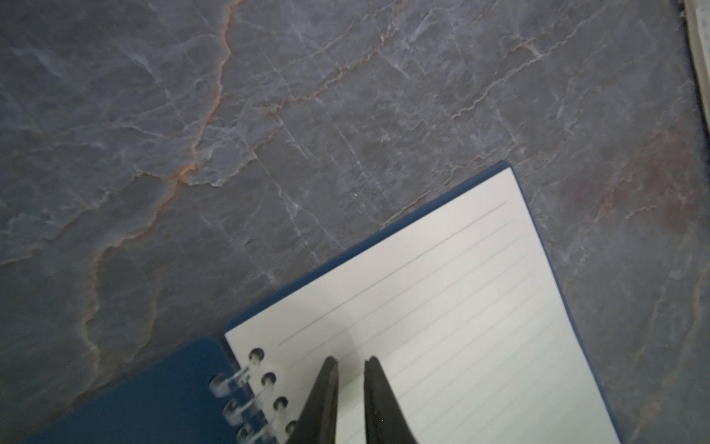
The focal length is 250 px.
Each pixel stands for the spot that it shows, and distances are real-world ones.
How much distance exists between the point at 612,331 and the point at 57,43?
27.8cm

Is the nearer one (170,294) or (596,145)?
(170,294)

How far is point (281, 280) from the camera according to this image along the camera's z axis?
0.096 metres

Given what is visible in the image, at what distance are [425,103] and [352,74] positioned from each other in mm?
36

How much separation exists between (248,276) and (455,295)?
91 mm

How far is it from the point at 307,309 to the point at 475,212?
89 mm

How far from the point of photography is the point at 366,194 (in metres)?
0.107

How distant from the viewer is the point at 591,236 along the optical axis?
14.1cm

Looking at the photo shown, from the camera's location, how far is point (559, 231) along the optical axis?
13.5 centimetres

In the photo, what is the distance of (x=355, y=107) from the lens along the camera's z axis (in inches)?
4.23

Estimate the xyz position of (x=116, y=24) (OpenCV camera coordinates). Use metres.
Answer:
(-0.082, -0.065, 0.086)

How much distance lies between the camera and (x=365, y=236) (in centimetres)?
10.6

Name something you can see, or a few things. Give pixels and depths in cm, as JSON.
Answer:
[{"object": "spiral", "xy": [221, 386], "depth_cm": 8.9}]

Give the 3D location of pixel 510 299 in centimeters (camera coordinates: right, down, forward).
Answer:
(7.8, 3.5, 12.3)

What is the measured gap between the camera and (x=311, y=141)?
0.102 m

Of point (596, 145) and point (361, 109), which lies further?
point (596, 145)

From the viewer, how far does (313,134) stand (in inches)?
4.02
